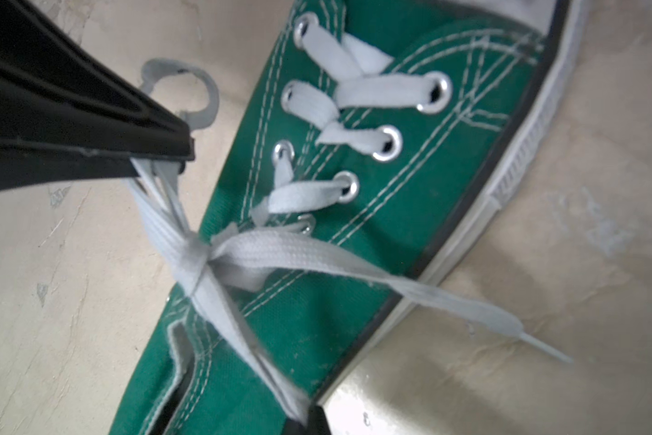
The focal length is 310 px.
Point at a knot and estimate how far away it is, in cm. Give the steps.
Position in the image: (189, 269)
Opposite edges: (181, 286), (201, 241)
Span in pixels = √((201 - 181)² + (286 - 241)²) = 49 px
Actual span ≈ 1.3 cm
Depth = focal length × actual span / span in pixels = 310 × 1.3 / 49 = 8.2 cm
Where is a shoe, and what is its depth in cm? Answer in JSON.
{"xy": [409, 91], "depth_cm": 8.3}
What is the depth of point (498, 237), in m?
0.106
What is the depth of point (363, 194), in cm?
9.5
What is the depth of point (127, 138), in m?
0.080
